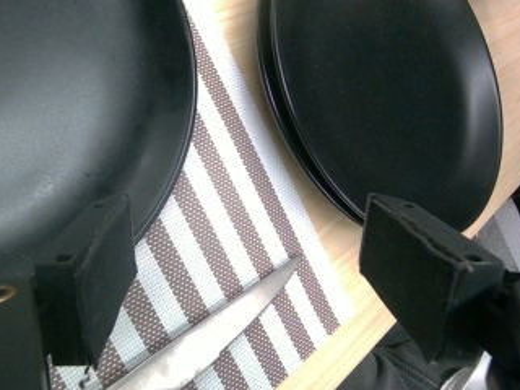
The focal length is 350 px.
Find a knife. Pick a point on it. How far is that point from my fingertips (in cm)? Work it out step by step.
Where the fingertips would meet: pixel (243, 218), depth: about 11.4 cm
Knife: pixel (210, 333), depth: about 17.2 cm
Ahead = object depth - fingertip depth = 17.2 - 11.4 = 5.8 cm
Right of the fingertips: about -1.1 cm
Down from the fingertips: about 6.0 cm
Straight-line distance = sqrt(ahead^2 + right^2 + down^2) = sqrt(5.8^2 + (-1.1)^2 + 6.0^2) = 8.4 cm
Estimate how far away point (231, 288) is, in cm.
18.3
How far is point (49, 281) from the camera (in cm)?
6.5
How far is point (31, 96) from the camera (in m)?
0.145
